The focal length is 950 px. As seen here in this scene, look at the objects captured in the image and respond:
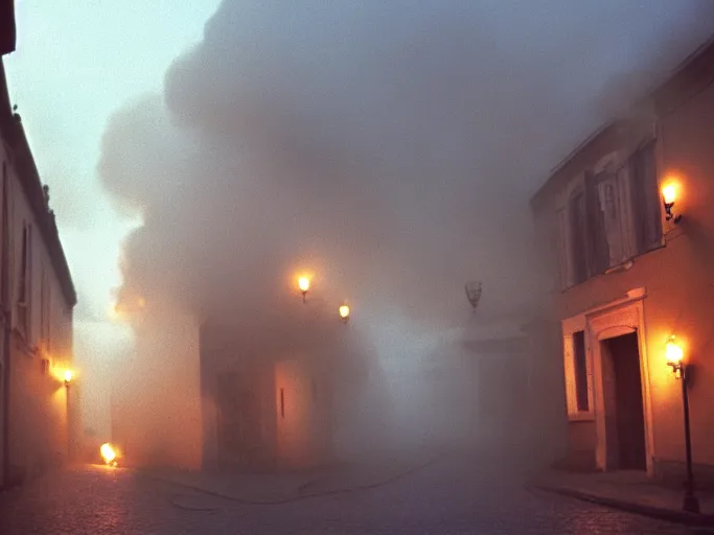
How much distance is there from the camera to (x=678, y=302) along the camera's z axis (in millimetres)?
16144

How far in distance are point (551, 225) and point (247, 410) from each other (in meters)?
9.17

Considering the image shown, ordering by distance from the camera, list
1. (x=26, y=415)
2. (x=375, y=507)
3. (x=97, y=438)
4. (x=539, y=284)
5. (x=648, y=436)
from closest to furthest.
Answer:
(x=375, y=507), (x=648, y=436), (x=26, y=415), (x=539, y=284), (x=97, y=438)

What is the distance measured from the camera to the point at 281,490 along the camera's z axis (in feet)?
61.9

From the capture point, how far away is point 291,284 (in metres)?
26.3

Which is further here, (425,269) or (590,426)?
(425,269)

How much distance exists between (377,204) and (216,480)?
1231 centimetres

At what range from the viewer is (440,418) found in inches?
1991

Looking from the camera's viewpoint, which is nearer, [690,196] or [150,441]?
[690,196]

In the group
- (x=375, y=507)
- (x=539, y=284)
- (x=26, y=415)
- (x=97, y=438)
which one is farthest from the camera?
(x=97, y=438)

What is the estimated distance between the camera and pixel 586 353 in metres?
20.5

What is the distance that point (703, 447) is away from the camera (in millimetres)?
15360

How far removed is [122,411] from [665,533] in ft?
76.9

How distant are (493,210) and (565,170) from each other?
865 centimetres

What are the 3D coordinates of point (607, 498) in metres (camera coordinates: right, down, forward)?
(3.76, 3.48, 14.49)

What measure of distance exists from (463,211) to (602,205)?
11387 mm

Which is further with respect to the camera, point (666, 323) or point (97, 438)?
point (97, 438)

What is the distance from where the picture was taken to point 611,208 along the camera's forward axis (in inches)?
749

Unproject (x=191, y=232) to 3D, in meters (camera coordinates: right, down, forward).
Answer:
(-4.80, -1.02, 27.51)

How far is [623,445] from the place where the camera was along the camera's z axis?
769 inches

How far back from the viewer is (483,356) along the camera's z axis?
134 feet

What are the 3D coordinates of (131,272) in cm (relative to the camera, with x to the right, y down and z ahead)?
(-702, 15, 2934)

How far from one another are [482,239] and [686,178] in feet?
51.2
